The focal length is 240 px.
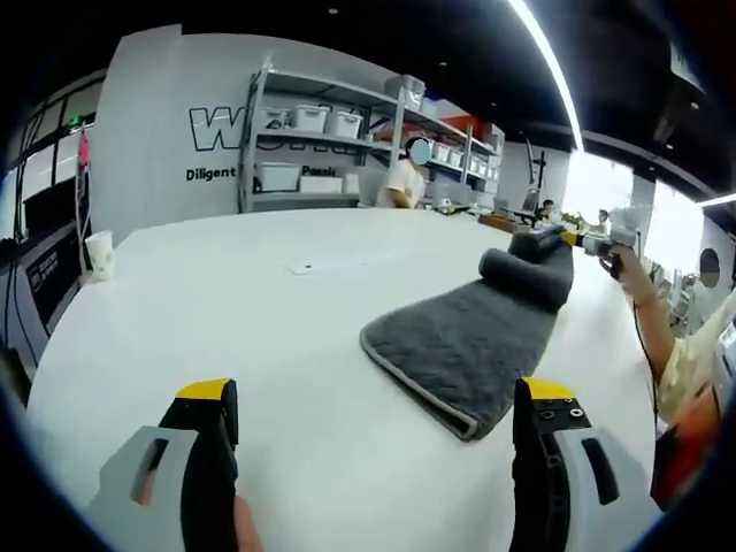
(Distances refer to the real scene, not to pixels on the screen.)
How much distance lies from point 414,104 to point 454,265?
285.9cm

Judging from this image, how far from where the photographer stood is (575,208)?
4247 mm

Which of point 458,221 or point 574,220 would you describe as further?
point 574,220

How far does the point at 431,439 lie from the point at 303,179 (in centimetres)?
237.3

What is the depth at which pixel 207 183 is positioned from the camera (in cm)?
190.2

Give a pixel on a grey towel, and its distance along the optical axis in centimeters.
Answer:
[466, 339], 24.4 centimeters

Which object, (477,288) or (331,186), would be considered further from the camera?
(331,186)

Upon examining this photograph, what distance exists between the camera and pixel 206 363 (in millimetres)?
180

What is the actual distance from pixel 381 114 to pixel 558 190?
16.013 ft

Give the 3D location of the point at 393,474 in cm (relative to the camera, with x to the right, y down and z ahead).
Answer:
(1.4, 13.0, 11.9)

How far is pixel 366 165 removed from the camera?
301.6cm

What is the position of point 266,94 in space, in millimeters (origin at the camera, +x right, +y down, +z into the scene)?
(-1109, -1884, 1843)

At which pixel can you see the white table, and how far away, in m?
(230, 311), 0.264 m

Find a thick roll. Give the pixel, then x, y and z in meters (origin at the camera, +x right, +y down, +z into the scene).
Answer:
[527, 276], at (0.273, 0.002, 0.368)

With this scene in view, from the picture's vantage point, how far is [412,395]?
0.620 ft

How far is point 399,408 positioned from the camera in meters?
0.174

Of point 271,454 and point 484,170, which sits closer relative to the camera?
point 271,454

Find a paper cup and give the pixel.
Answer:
[100, 253]

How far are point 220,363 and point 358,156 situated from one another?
316.8 centimetres

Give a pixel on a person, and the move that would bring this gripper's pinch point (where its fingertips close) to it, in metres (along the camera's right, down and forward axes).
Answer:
(403, 178), offset (0.248, -0.827, 1.718)

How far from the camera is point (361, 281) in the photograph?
39.0cm

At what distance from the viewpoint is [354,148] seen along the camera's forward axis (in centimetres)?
282.1
